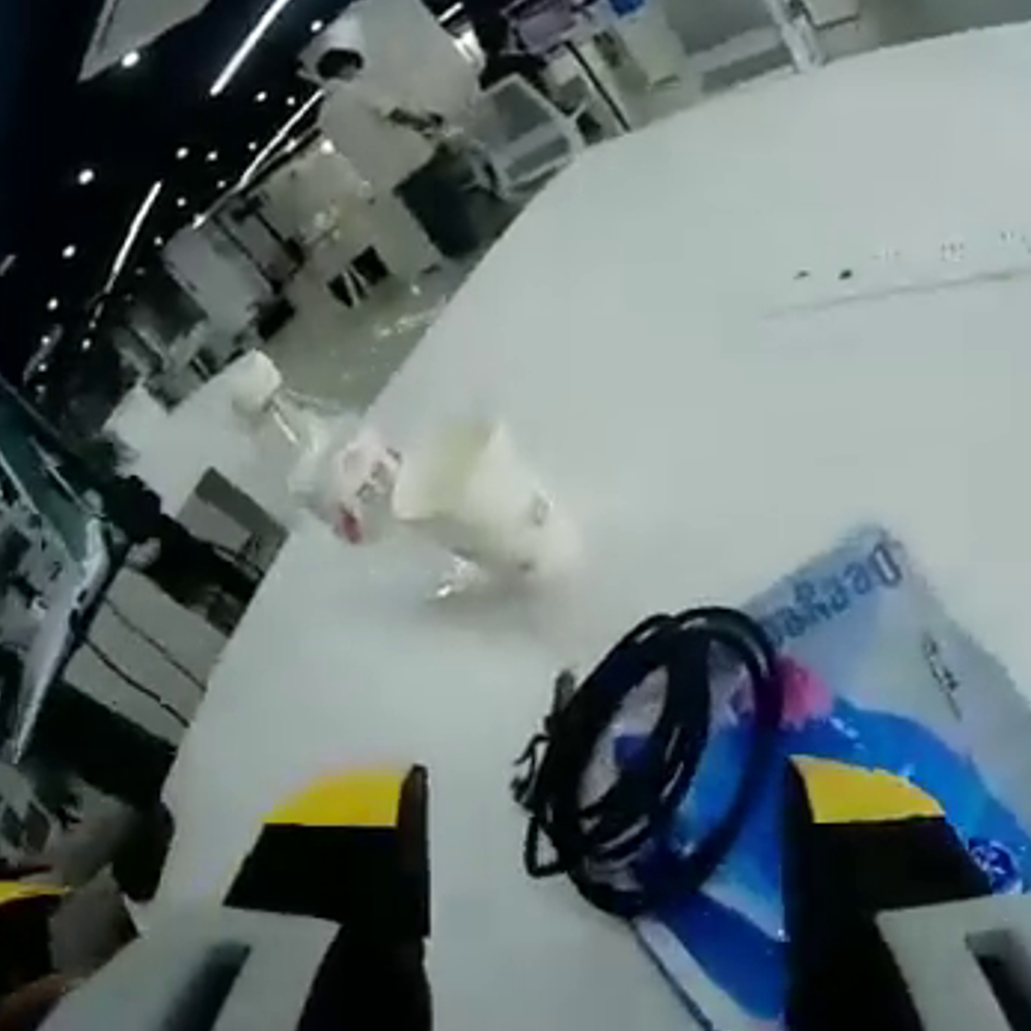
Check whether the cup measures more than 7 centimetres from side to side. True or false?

false

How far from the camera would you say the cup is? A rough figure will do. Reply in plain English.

Approximately 28 centimetres.

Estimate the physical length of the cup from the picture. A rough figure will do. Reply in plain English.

Probably 8 centimetres.

